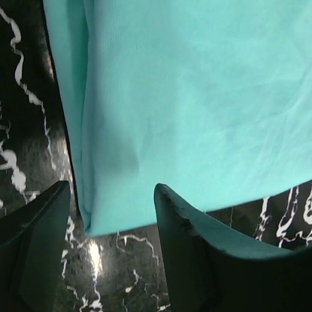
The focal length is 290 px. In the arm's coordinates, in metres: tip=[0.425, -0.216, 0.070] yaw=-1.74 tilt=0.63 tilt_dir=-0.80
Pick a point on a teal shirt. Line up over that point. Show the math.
Teal shirt: pixel (205, 91)
Spot straight below the gripper: (97, 174)
Error right in the picture: about 0.076 m
Error up in the picture: about 0.041 m
Picture right, in the arm's axes = (cos(yaw), sin(yaw)) = (cos(-1.74), sin(-1.74)) = (-0.168, -0.986)
Picture up, in the arm's axes = (-sin(yaw), cos(yaw)) = (0.986, -0.168)
Move = error right * picture right + error up * picture up = 0.076 * (-0.168, -0.986) + 0.041 * (0.986, -0.168) = (0.028, -0.082) m
Target = tip + move = (0.425, -0.216) + (0.028, -0.082) = (0.453, -0.298) m
Distance to move = sqrt(0.028^2 + (-0.082)^2) = 0.087 m
Already lined up (within 0.02 m)? 0.087 >= 0.02, so no
